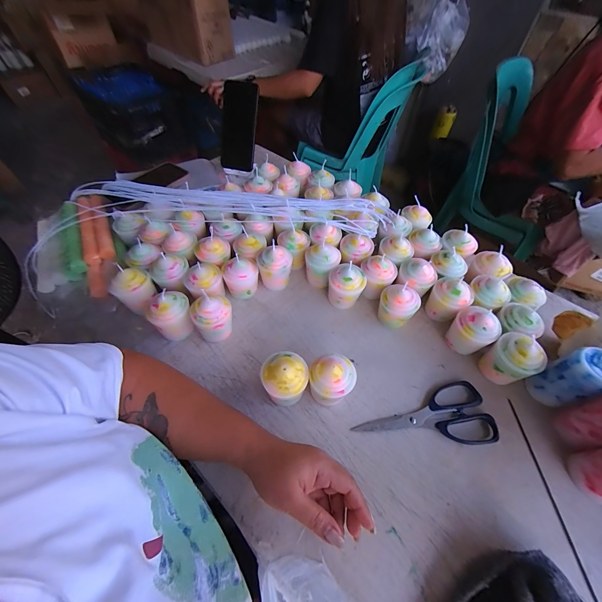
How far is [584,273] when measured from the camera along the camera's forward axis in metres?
1.319

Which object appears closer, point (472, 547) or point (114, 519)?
point (114, 519)

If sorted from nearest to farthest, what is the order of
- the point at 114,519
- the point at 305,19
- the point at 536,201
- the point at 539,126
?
the point at 114,519, the point at 539,126, the point at 536,201, the point at 305,19

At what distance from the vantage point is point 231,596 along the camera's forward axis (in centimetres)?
21.8

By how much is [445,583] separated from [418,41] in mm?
2031

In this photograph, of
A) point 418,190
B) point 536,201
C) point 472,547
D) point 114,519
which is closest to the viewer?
point 114,519

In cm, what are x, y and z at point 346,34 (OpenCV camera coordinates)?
(15.5, -91.0, 92.3)

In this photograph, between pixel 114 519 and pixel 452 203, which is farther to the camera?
pixel 452 203

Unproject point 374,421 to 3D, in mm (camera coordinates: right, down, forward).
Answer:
(98, 160, 360)

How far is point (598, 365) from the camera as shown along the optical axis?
1.051ft

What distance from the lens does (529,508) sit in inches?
12.34

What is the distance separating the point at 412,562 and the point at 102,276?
57.5 cm

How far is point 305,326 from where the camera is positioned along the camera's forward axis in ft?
1.450

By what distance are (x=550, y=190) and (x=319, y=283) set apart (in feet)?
3.256

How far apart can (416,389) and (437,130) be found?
1.818 metres

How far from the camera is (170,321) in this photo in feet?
1.230

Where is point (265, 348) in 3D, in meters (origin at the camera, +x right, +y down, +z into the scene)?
(-0.055, 0.073, 0.414)

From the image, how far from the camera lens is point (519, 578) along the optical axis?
9.81 inches

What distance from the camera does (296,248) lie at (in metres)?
0.466

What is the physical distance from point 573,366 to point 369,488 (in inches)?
11.22

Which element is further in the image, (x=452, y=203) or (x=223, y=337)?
(x=452, y=203)

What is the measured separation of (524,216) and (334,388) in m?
1.125

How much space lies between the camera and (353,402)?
1.229 ft
